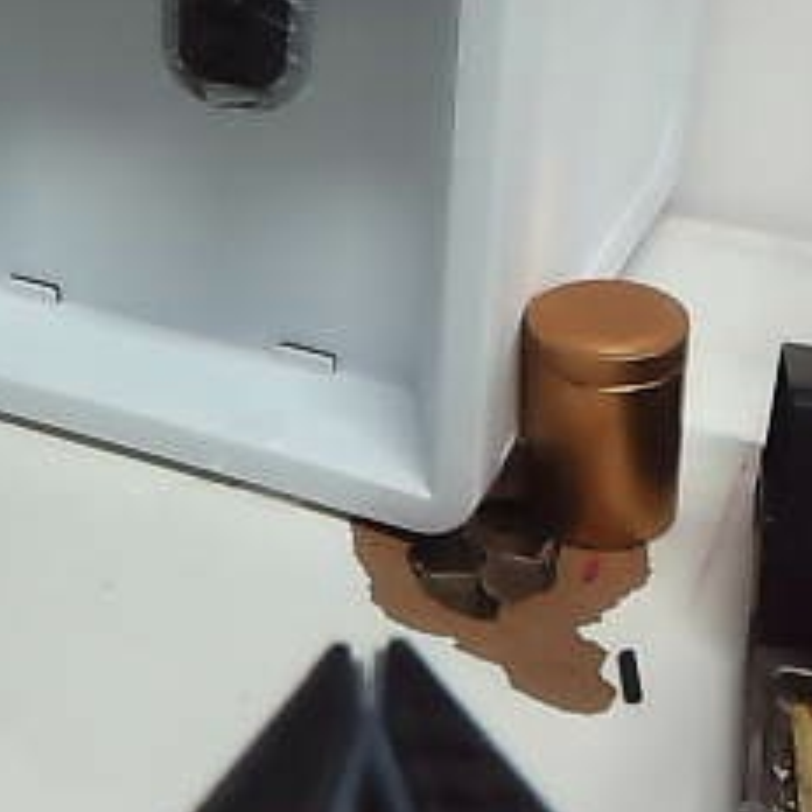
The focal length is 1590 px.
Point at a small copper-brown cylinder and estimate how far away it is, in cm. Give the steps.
Position in the image: (603, 341)
Endpoints: (605, 281), (605, 544)
Apparent size = 544 - 281 = 263 px
True size: about 7.6 cm
Distance = focal length * true size / apparent size = 1590 * 7.6 / 263 = 45.9 cm
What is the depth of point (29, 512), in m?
0.47
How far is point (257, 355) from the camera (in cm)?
51.0
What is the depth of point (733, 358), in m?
0.56
